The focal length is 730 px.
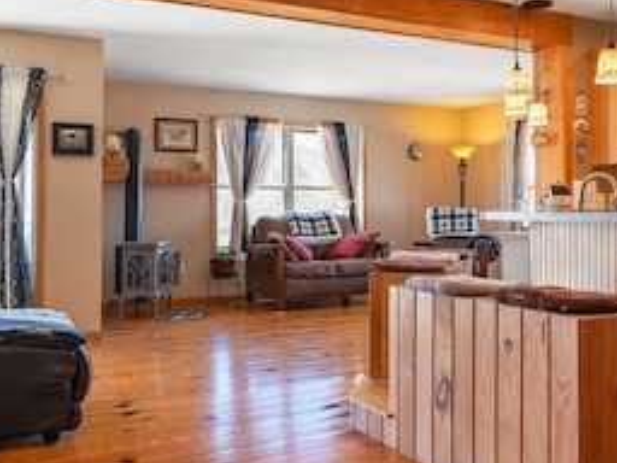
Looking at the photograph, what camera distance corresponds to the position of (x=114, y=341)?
588cm

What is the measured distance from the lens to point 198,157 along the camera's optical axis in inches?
321

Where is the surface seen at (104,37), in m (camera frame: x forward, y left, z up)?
(5.75, 1.57, 1.53)

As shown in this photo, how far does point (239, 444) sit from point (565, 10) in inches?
137

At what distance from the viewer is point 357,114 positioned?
29.8 ft

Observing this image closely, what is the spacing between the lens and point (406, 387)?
301 cm

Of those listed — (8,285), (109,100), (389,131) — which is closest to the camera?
(8,285)

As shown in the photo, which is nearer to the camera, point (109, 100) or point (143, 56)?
point (143, 56)

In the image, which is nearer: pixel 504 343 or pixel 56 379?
pixel 504 343

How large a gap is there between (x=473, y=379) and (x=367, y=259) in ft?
17.7

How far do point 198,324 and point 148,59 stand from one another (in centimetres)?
240

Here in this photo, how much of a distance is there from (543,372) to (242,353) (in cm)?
324

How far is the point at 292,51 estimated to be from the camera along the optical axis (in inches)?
240

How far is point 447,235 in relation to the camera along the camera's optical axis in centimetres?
891

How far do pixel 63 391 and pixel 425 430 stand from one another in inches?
62.4

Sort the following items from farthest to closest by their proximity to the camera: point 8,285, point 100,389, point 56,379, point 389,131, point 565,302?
point 389,131, point 8,285, point 100,389, point 56,379, point 565,302

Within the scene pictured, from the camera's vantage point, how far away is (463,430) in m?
2.66

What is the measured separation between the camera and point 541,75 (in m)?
4.90

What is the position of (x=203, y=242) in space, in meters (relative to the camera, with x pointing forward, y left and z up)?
(8.23, 1.14, -0.11)

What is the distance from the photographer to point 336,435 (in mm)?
3312

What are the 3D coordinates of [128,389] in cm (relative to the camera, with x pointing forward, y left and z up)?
(428, 101, -89)

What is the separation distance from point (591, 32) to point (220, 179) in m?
4.58

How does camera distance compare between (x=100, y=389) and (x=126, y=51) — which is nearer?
(x=100, y=389)
